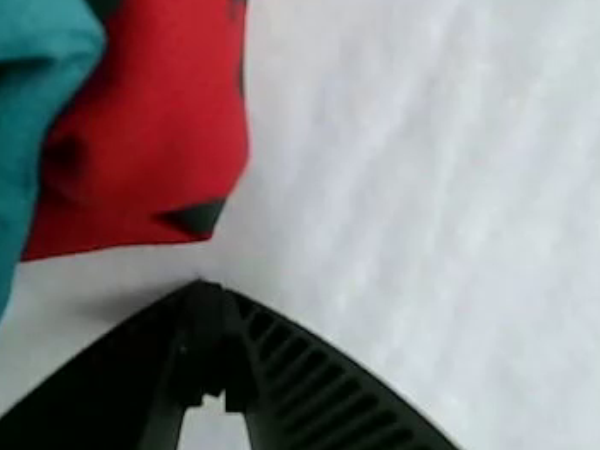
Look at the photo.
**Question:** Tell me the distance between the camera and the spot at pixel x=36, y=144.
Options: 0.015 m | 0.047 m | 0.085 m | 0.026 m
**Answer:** 0.085 m

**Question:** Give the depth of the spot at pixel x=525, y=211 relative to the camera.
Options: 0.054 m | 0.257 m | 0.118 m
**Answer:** 0.118 m

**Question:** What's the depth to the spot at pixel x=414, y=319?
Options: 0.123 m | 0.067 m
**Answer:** 0.123 m

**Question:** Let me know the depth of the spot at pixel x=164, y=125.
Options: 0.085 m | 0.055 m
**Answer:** 0.085 m

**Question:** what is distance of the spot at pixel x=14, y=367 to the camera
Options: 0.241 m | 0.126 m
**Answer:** 0.126 m

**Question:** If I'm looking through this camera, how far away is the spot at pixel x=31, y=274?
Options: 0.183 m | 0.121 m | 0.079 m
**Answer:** 0.121 m

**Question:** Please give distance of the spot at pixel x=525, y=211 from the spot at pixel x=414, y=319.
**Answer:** 0.023 m

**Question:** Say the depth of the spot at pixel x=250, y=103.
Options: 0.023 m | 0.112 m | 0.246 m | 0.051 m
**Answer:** 0.112 m

